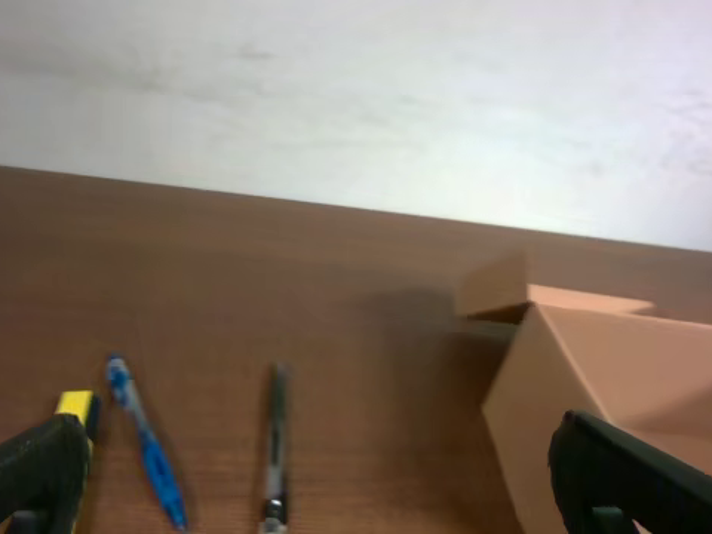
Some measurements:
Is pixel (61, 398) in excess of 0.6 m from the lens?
no
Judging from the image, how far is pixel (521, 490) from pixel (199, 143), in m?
approx. 0.496 m
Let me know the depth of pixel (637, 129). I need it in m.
approx. 0.623 m
